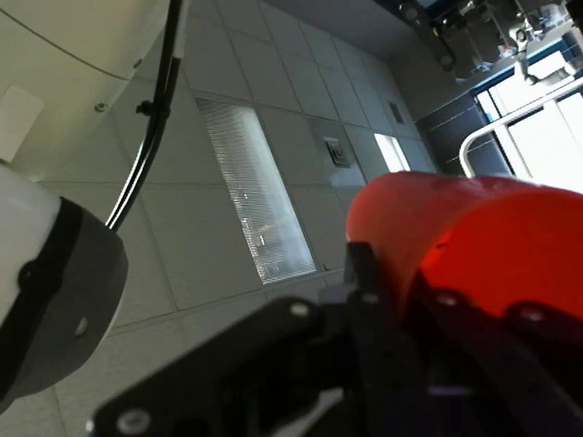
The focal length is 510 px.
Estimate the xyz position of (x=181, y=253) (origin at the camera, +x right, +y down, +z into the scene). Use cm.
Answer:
(-49.6, 15.8, 227.0)

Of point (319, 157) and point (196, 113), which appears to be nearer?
point (196, 113)

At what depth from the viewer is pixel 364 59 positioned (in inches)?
203.89

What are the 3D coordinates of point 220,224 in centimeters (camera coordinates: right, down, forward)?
(-35.6, 3.0, 254.3)

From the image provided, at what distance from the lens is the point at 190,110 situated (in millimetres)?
2748

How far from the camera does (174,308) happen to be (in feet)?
6.943

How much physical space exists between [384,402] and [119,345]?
76.69 inches

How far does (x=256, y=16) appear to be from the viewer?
12.545ft

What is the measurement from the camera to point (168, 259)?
2202 millimetres

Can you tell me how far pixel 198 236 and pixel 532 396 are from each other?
2358mm

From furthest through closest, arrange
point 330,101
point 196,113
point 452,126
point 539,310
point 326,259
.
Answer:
1. point 452,126
2. point 330,101
3. point 326,259
4. point 196,113
5. point 539,310

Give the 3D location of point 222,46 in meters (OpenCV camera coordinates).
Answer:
(-0.450, -1.114, 3.302)

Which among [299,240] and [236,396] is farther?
[299,240]

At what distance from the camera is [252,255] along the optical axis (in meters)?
2.627

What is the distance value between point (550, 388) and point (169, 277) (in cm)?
216.2

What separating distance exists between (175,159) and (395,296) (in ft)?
8.048

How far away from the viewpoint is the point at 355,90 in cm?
465.0

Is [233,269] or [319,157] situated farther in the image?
[319,157]

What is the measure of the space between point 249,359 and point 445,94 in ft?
18.792

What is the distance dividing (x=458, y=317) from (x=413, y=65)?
228.56 inches

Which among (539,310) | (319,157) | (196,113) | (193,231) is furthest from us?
(319,157)

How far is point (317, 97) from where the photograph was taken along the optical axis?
13.142 ft

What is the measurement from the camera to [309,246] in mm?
3080
